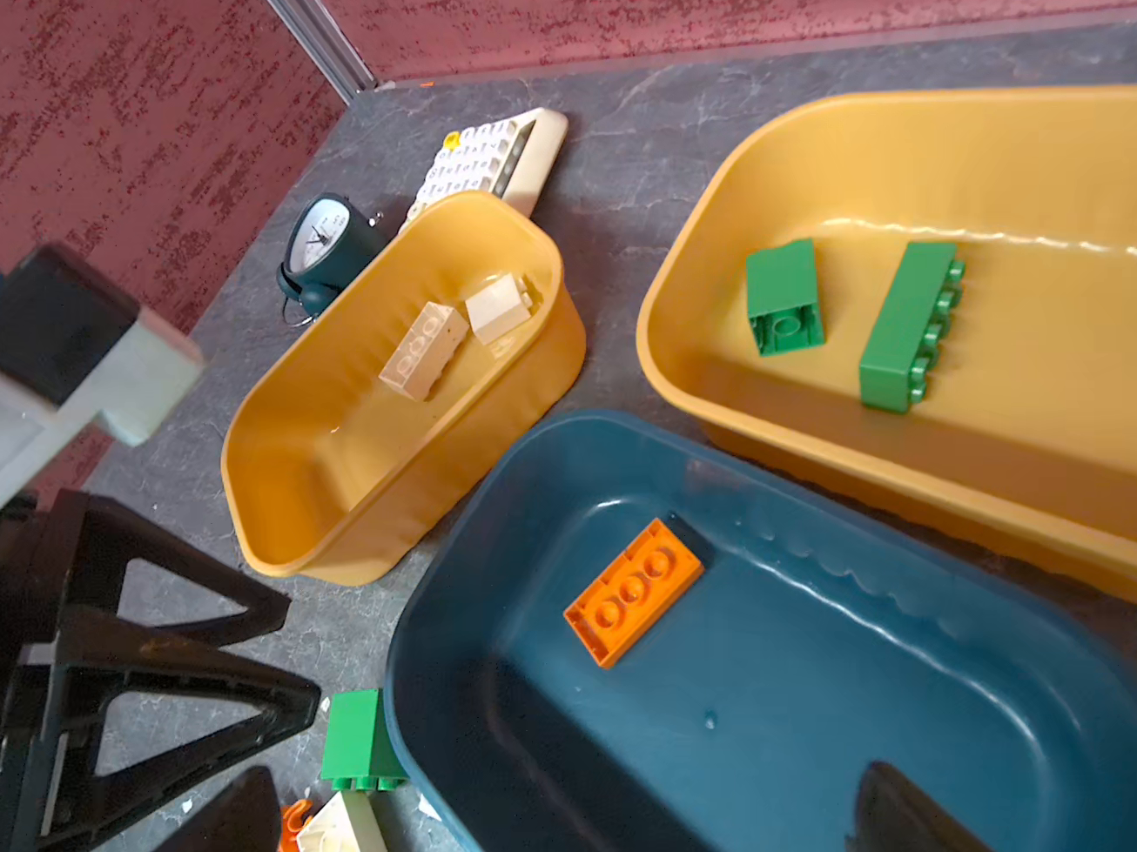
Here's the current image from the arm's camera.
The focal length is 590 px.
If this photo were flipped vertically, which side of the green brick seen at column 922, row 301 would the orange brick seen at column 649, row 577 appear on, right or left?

left

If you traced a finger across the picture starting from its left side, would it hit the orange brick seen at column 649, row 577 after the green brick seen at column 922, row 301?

no

